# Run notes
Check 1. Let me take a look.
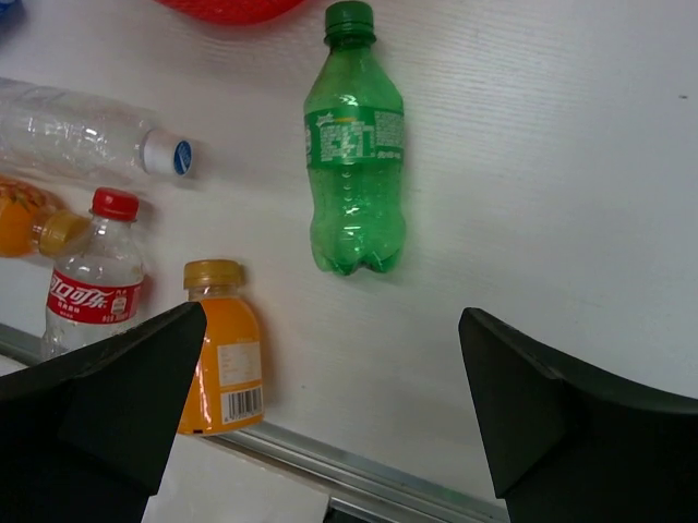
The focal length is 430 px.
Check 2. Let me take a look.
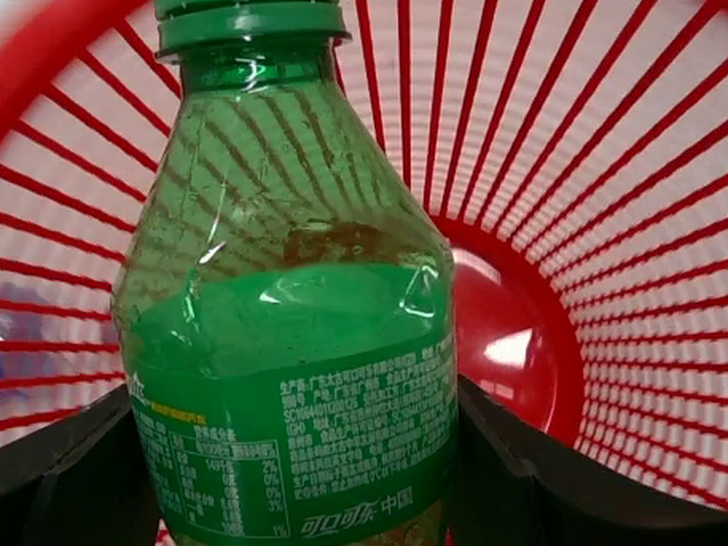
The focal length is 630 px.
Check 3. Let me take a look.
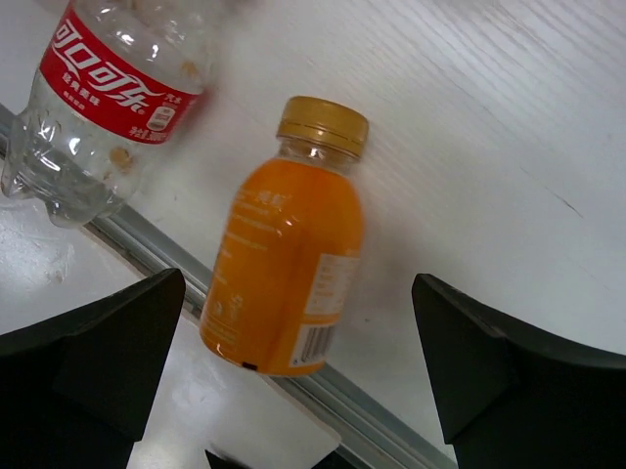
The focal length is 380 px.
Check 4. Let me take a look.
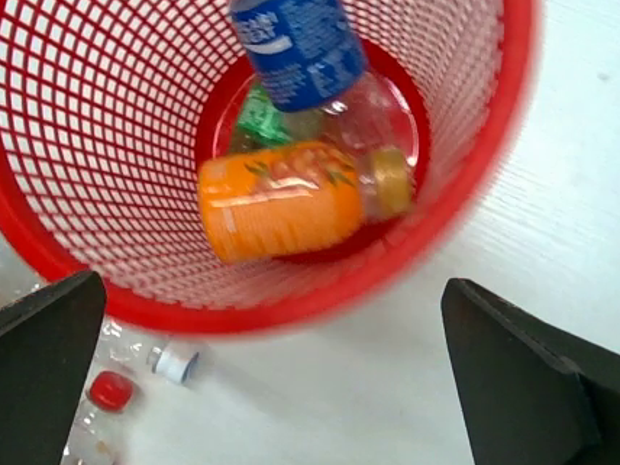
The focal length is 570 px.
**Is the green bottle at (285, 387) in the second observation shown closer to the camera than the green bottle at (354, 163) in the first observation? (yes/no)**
yes

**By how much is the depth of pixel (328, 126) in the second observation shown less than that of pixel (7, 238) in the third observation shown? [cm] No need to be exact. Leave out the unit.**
16

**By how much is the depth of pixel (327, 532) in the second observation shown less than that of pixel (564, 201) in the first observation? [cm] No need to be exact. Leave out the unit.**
17

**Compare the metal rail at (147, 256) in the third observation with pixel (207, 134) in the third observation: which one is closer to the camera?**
pixel (207, 134) in the third observation

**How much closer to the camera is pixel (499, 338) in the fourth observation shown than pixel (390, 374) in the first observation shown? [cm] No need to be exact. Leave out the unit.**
21

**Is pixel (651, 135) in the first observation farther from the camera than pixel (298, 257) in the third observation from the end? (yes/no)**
yes

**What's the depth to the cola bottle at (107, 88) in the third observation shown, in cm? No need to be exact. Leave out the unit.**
16

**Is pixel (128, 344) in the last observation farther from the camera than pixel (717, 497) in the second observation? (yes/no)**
yes

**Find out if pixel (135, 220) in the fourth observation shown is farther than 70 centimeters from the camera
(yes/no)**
no

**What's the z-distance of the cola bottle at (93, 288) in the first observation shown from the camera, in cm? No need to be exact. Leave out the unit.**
31

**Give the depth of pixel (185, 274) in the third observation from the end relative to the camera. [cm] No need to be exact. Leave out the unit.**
9

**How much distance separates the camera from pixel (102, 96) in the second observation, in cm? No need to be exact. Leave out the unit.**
18

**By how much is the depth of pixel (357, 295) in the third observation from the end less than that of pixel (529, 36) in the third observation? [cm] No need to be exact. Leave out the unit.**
7

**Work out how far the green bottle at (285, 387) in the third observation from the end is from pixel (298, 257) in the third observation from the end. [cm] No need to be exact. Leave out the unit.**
2

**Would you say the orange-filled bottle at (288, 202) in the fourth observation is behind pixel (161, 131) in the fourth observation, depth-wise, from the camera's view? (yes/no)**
no

